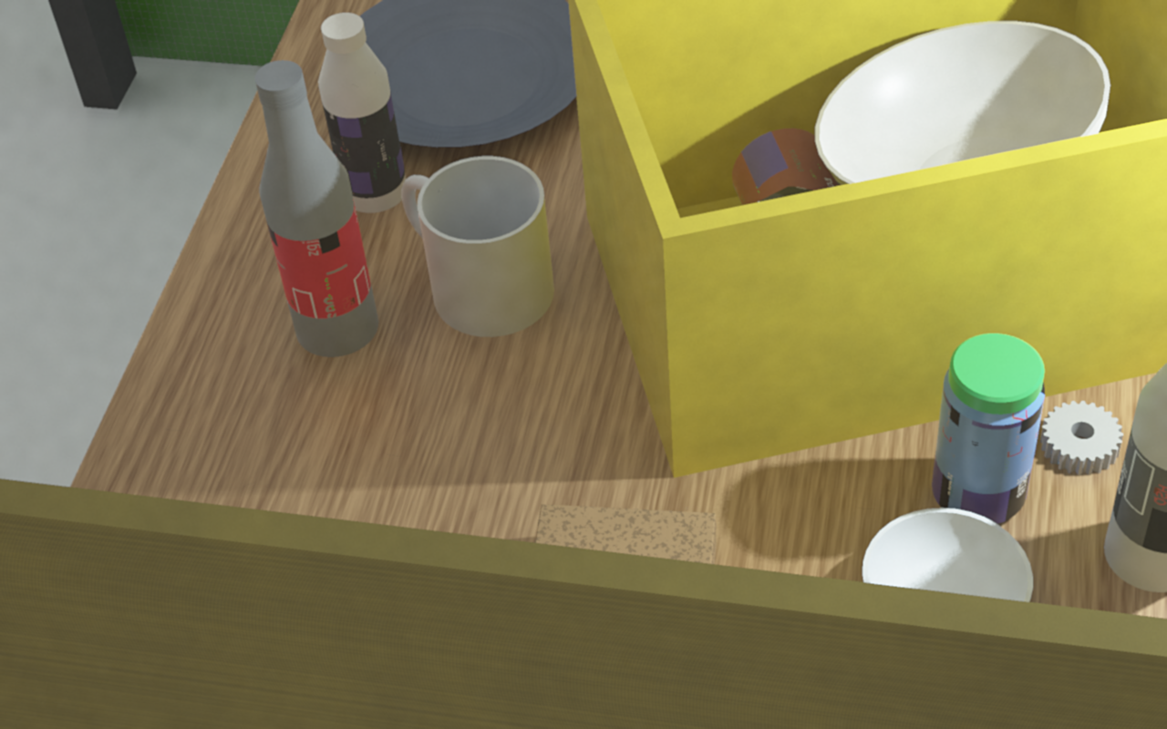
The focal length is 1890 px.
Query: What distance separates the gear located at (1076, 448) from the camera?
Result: The gear located at (1076, 448) sits about 123 centimeters away.
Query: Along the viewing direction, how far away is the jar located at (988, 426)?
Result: 113 centimeters.
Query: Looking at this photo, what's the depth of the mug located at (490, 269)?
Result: Close to 130 centimeters.
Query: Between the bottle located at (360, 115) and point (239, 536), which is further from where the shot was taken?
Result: The bottle located at (360, 115), it's more distant.
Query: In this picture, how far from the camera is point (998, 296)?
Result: 119 centimeters.
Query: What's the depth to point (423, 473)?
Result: Estimated at 127 centimeters.
